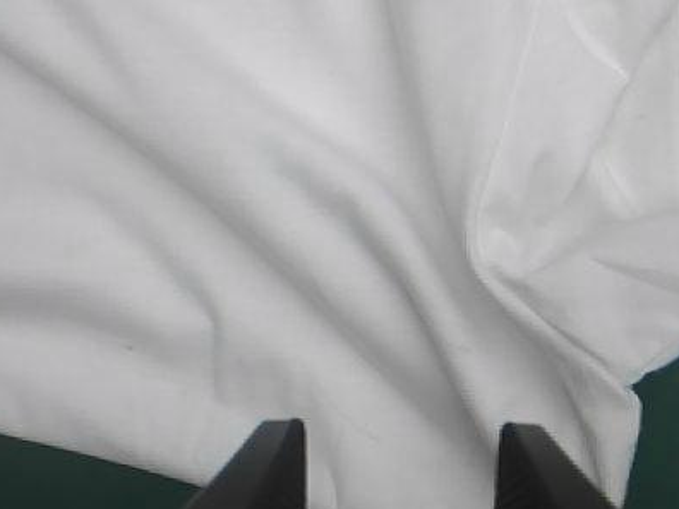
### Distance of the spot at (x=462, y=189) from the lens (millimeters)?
I'd estimate 238 millimeters.

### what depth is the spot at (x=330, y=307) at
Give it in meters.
The depth is 0.277 meters.

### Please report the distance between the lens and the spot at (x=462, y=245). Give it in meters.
Roughly 0.240 meters from the viewpoint.

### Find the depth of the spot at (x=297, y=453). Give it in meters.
Estimated at 0.110 meters.

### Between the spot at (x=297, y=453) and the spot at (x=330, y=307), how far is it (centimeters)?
Somewhere around 16.7 centimeters.

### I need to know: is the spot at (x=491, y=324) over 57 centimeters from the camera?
no

